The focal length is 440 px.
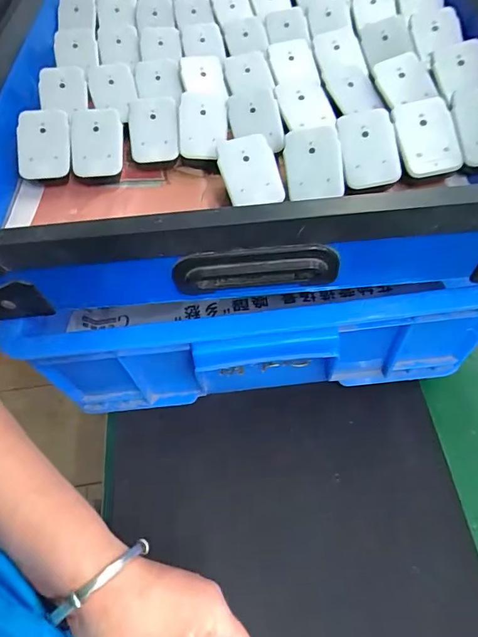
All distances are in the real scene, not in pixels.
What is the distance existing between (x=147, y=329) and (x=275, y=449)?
175 millimetres

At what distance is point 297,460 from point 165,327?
0.184 meters

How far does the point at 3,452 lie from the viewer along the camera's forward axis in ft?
0.808

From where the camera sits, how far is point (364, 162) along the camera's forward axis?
35.1 centimetres

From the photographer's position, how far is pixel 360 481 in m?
0.388

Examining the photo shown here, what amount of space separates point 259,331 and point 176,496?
183mm

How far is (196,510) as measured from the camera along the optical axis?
388 millimetres

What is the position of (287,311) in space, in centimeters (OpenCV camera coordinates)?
(3.5, -0.5, 31.5)

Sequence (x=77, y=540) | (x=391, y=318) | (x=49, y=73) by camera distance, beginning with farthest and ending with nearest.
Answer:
(x=49, y=73), (x=391, y=318), (x=77, y=540)

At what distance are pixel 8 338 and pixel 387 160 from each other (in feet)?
1.057

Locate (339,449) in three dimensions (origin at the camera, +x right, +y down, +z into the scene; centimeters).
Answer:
(9.2, 12.1, 40.1)

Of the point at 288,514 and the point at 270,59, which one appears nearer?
the point at 288,514

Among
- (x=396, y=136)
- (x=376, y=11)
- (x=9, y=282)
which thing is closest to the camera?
(x=9, y=282)

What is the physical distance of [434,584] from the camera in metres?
0.341

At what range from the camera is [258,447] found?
0.407 m

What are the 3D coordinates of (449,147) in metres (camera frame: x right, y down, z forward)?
(0.167, -0.136, 0.345)

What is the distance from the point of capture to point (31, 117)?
38.4 cm

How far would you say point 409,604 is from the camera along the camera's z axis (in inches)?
13.21

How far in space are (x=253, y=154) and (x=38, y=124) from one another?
194 millimetres

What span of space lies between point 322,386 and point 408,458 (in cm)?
9.9

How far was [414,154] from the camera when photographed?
348 mm

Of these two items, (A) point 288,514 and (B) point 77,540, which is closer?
(B) point 77,540

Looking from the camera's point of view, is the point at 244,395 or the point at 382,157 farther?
the point at 244,395
